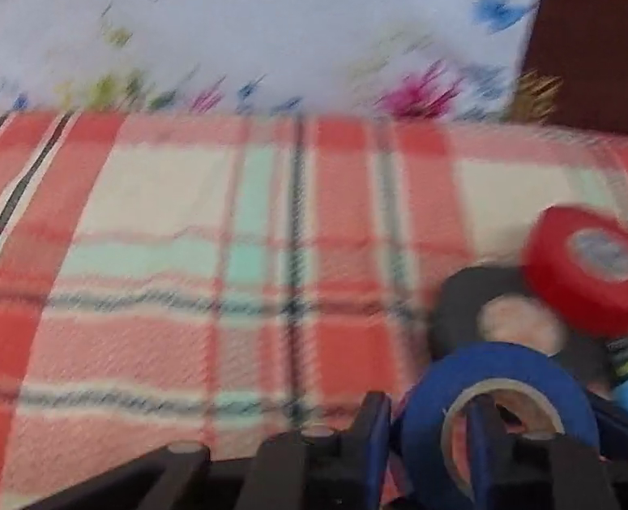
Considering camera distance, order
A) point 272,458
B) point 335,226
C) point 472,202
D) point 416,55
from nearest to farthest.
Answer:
point 272,458 → point 335,226 → point 472,202 → point 416,55

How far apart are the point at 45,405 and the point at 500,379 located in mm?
164

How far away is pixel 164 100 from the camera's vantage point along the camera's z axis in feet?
1.251

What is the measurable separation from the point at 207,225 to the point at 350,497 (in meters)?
0.205

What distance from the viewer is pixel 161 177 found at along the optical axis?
1.015 feet

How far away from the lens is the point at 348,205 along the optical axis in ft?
1.000

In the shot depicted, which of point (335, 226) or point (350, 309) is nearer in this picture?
point (350, 309)

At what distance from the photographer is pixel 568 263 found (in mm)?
247

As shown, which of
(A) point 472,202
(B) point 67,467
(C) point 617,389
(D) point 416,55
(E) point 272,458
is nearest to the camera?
(E) point 272,458

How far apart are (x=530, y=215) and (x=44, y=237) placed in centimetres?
25.3

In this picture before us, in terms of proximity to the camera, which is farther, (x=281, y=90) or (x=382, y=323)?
(x=281, y=90)

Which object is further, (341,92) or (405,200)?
(341,92)

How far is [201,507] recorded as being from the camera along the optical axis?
0.290 ft

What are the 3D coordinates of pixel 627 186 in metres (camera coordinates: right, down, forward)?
(0.197, -0.045, 0.346)

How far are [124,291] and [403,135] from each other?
0.195 m

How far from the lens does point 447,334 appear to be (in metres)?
0.231

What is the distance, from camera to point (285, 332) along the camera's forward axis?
24.4 cm

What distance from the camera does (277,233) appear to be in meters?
0.285

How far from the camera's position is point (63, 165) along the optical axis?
1.018 ft

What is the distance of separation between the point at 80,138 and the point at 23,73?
0.260ft

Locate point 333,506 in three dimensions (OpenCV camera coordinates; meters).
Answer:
(0.002, 0.042, 0.095)

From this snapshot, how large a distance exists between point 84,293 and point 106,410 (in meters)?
0.060

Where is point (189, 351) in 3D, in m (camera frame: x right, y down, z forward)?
(-0.050, 0.037, 0.233)
